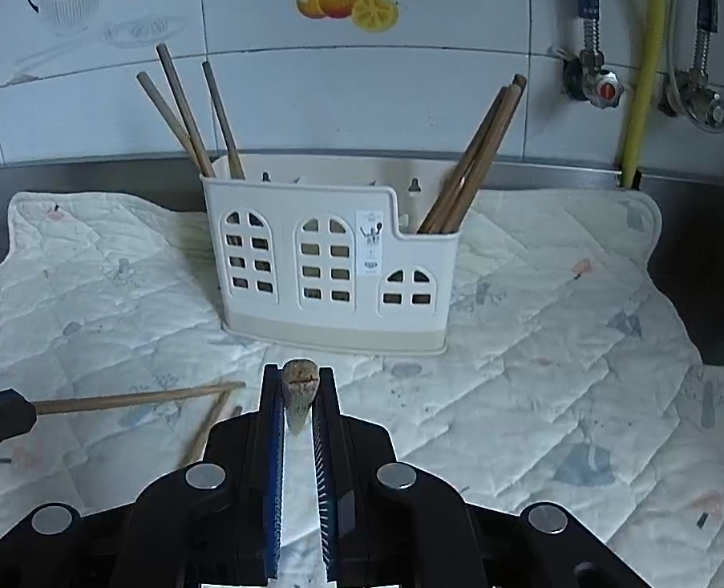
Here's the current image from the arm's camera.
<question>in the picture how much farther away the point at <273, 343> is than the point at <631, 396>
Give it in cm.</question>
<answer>around 6.4 centimeters</answer>
